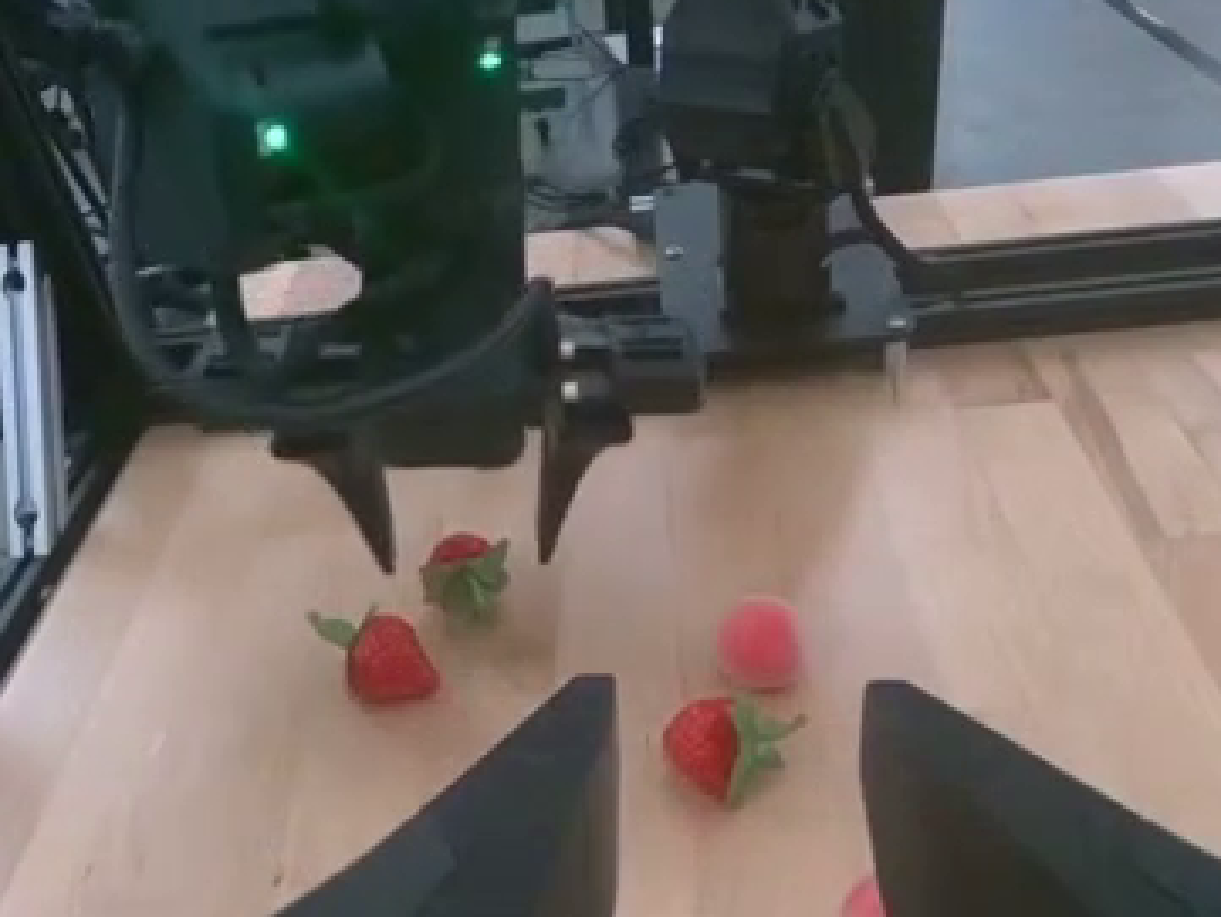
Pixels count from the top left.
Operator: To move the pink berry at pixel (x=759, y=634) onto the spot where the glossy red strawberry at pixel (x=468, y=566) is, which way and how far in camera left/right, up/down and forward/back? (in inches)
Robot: 4.4 in left, 1.0 in up, 1.5 in forward
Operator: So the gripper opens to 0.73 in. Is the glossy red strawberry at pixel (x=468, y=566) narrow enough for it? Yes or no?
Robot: no
